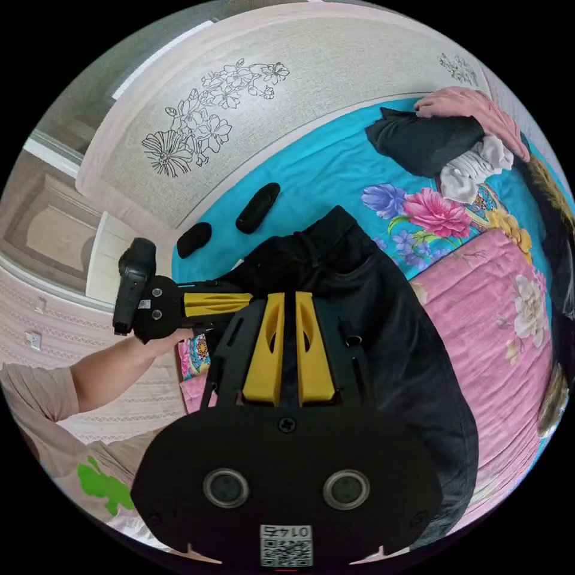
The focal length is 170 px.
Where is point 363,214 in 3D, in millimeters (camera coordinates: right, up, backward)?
(155, 156, -289)

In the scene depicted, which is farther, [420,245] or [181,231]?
[181,231]

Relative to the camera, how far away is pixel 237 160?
0.448 metres

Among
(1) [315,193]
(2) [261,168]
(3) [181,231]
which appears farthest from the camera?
(3) [181,231]

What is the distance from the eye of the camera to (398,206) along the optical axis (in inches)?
10.30

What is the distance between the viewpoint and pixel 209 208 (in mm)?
581

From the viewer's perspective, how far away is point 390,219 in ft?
0.867

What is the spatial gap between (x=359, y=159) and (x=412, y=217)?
22.1 cm

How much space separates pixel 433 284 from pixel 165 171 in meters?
0.797

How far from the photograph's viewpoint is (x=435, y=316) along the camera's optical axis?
191 millimetres

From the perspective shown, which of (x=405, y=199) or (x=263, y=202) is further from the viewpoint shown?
(x=263, y=202)

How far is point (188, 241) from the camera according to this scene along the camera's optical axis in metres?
0.574

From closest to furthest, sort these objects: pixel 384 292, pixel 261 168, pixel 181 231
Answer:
pixel 384 292 < pixel 261 168 < pixel 181 231

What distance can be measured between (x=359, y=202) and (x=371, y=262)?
0.155 m

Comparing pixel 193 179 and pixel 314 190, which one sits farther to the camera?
pixel 193 179

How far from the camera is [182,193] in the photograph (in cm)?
49.7

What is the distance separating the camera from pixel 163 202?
0.499m

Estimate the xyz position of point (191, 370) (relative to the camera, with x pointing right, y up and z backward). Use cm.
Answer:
(-26.7, -22.0, -41.2)

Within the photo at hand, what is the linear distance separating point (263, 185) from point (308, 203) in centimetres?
19.1

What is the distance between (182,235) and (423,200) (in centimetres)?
79.2

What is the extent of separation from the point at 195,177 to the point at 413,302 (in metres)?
0.705

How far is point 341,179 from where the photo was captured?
0.326 metres

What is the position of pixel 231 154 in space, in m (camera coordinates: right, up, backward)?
(-0.176, 0.457, -0.428)
